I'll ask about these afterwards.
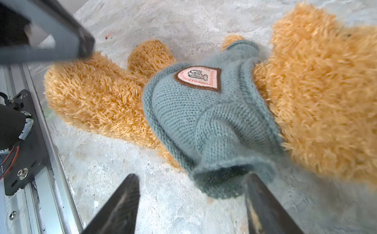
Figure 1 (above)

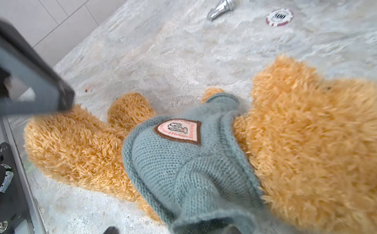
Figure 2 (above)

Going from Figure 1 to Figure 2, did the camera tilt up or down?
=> Up.
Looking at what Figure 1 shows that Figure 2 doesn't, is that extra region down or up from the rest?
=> Down.
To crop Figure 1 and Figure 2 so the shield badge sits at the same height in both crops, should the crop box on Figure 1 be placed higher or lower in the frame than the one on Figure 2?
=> Higher.
